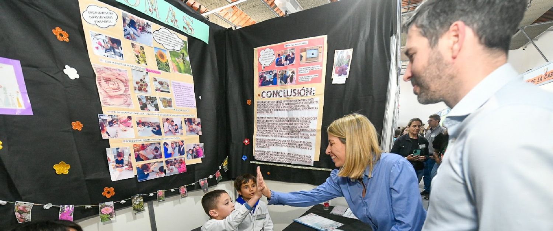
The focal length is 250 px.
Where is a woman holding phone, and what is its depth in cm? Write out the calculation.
Location: (413, 146)
Opposite edges: (409, 120), (418, 181)
Span in pixels = sqrt((418 - 409)**2 + (181 - 120)**2) = 62 px
Physical span ~ 88.4 cm
Distance from the camera = focal length * physical span / span in pixels = 250 * 88.4 / 62 = 356.5 cm
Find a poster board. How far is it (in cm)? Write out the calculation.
Location: (289, 101)
Opposite edges: (283, 162), (295, 40)
Span in pixels = sqrt((295 - 283)**2 + (162 - 40)**2) = 123 px
Physical span ~ 110.5 cm
Distance from the camera = focal length * physical span / span in pixels = 250 * 110.5 / 123 = 224.6 cm
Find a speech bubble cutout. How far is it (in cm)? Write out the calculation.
Location: (99, 16)
Opposite edges: (82, 13), (117, 20)
Span in pixels = sqrt((117 - 82)**2 + (20 - 13)**2) = 36 px
Physical span ~ 22.9 cm
Distance from the camera = focal length * physical span / span in pixels = 250 * 22.9 / 36 = 159.0 cm
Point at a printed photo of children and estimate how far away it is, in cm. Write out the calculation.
Location: (116, 126)
Opposite edges: (98, 123), (134, 130)
Span in pixels = sqrt((134 - 98)**2 + (130 - 123)**2) = 37 px
Physical span ~ 24.5 cm
Distance from the camera = focal length * physical span / span in pixels = 250 * 24.5 / 37 = 165.5 cm
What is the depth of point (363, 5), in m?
2.042
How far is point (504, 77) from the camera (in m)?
0.752
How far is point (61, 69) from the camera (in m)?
1.535
